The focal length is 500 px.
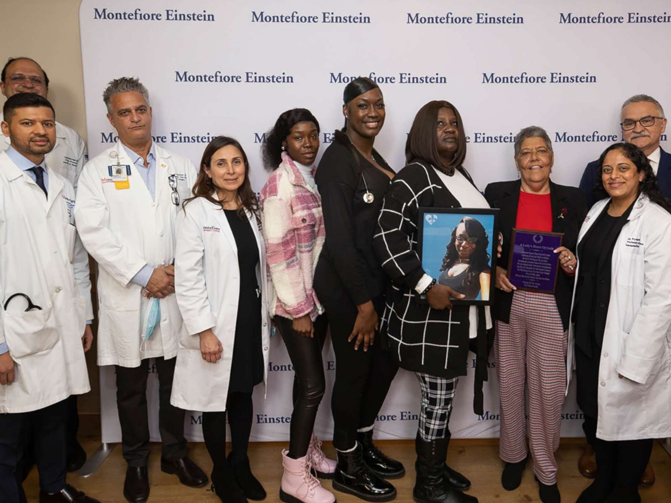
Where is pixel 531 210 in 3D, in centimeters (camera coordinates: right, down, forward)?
(95, -21, 249)

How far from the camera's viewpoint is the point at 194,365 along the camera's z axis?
7.84 feet

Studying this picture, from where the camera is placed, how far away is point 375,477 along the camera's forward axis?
8.84ft

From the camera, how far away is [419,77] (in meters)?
2.93

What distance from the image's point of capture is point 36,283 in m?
2.08

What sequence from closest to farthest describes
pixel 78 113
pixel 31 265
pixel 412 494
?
pixel 31 265 < pixel 412 494 < pixel 78 113

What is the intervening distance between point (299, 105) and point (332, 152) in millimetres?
730

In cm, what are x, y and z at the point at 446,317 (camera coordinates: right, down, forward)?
(50, 30, 233)

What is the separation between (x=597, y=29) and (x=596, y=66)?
0.22m

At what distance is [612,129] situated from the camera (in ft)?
9.94

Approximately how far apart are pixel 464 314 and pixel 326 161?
0.95 m

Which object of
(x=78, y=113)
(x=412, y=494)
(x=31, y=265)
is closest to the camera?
(x=31, y=265)

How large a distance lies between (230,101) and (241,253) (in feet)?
3.48

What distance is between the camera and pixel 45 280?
6.92 feet

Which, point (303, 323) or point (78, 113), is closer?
point (303, 323)

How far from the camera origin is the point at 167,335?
258cm

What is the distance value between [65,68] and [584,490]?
158 inches

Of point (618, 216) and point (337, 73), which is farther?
point (337, 73)

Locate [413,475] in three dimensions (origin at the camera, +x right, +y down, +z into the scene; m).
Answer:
(0.43, 1.22, 2.86)

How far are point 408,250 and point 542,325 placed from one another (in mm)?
804

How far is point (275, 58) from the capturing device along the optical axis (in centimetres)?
287

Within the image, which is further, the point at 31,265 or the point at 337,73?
the point at 337,73

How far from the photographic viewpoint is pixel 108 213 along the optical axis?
2.41 meters
